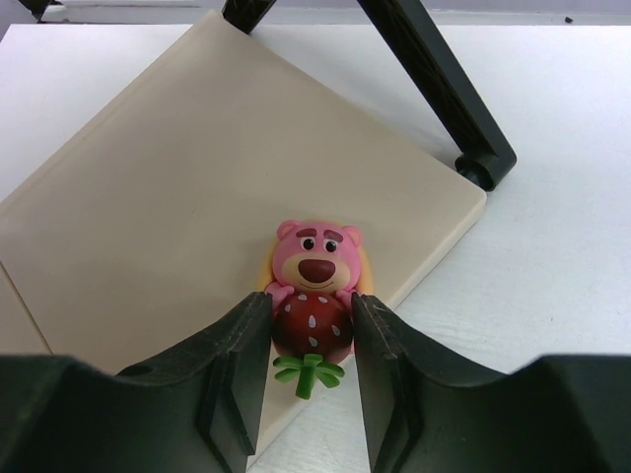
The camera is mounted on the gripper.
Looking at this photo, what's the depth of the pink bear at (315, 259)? 6 in
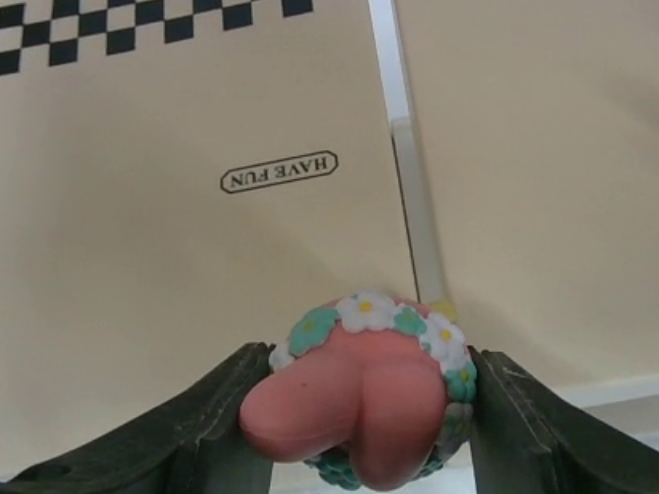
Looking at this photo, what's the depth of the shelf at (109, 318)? 8 in
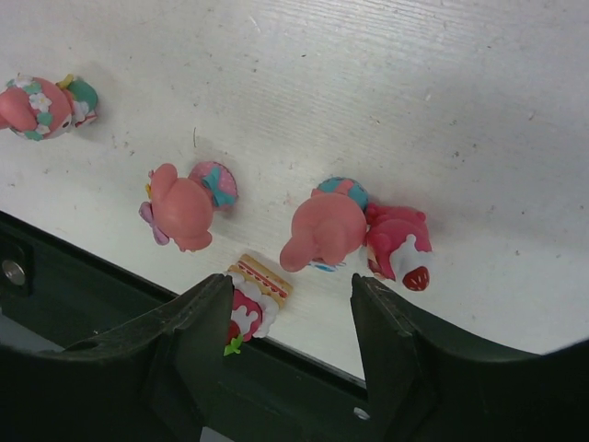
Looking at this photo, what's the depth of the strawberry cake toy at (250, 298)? 10 in
